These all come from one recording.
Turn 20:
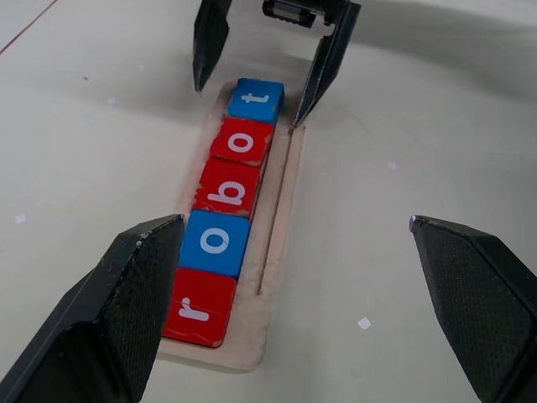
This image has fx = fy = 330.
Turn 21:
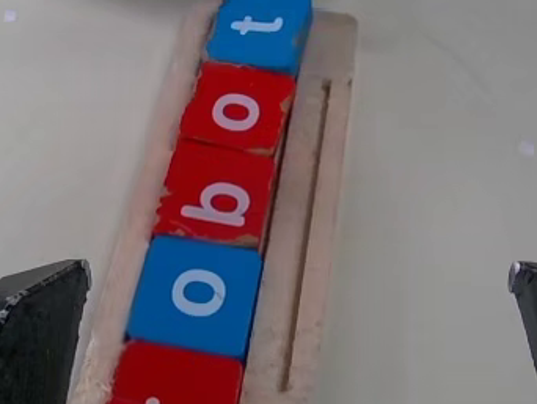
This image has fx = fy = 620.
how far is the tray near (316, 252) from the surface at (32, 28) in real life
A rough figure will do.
about 13 cm
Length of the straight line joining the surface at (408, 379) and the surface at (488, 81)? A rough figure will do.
about 11 cm
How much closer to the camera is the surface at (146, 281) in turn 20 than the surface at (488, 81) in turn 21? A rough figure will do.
15 cm
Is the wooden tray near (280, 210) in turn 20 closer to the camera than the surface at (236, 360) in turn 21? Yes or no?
no
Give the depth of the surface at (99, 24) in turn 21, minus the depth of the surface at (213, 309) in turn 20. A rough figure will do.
8 cm
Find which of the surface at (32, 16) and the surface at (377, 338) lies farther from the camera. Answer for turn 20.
the surface at (32, 16)
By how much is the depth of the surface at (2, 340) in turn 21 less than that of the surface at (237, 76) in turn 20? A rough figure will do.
16 cm
